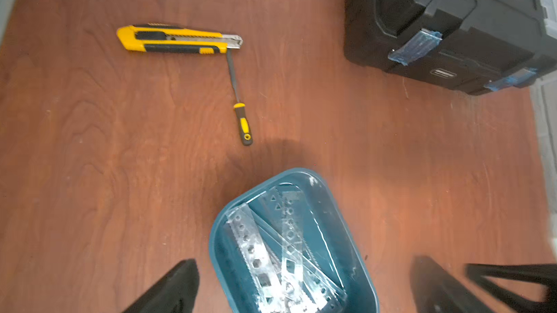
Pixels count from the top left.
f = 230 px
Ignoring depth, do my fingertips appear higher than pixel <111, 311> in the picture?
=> Yes.
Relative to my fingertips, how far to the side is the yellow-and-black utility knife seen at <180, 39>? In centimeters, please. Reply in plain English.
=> Best guess: 18.0 cm left.
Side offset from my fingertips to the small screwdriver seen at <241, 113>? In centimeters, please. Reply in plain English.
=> Maybe 9.9 cm left.
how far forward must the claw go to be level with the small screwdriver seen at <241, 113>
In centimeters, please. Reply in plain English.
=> 26.2 cm or so.
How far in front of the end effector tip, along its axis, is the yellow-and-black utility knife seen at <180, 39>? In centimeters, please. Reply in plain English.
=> Something like 28.7 cm.
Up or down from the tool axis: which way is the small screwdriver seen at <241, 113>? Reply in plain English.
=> Shift down.
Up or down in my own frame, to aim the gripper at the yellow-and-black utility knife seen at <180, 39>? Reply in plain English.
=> It's up in the gripper's frame.
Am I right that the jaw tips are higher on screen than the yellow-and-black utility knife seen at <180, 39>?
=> No.
